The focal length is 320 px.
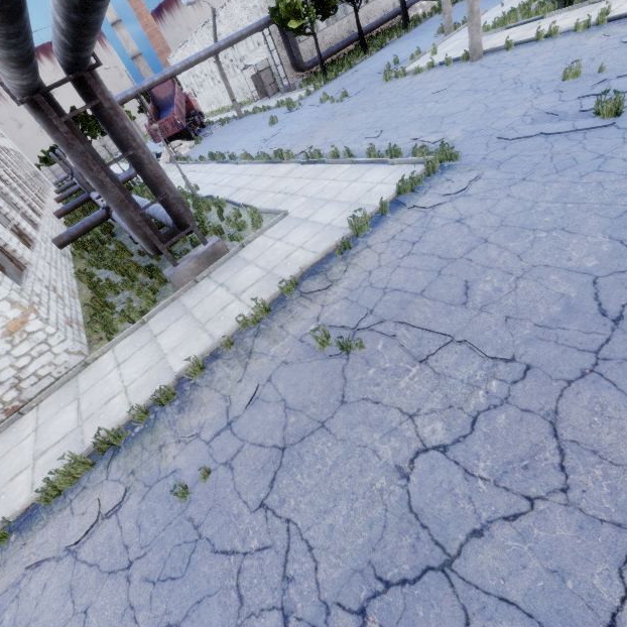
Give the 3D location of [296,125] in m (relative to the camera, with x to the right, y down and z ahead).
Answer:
(-0.97, -10.67, 18.34)

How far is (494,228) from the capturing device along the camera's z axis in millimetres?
5754

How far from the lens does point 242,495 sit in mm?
4041

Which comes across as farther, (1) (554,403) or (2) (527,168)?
(2) (527,168)

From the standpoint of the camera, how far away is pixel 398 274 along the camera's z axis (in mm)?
5867

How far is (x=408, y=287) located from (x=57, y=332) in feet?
26.8

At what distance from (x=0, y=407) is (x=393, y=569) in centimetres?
939

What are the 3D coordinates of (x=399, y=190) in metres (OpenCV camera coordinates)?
(2.04, -2.93, 7.70)

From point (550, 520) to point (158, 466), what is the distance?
16.1 ft

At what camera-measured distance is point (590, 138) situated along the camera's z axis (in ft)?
21.5

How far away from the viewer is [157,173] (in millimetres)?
7706

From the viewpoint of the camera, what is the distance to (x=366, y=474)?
366cm

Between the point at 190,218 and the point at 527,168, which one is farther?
the point at 190,218

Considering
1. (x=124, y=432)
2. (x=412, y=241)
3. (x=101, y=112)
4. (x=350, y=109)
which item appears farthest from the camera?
(x=350, y=109)

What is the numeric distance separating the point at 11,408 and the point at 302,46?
1423 inches

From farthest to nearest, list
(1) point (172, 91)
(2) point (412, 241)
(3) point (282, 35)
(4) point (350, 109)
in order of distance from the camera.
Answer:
(1) point (172, 91)
(3) point (282, 35)
(4) point (350, 109)
(2) point (412, 241)

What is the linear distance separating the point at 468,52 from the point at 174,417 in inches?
694

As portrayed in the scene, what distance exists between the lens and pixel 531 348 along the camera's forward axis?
396cm

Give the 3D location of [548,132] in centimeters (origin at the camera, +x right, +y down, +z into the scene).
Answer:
(520, -400, 721)

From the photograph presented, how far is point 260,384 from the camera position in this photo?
5.26m

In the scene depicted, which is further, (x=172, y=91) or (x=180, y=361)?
(x=172, y=91)

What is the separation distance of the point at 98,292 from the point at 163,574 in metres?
9.40

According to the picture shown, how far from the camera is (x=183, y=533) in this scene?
398 cm
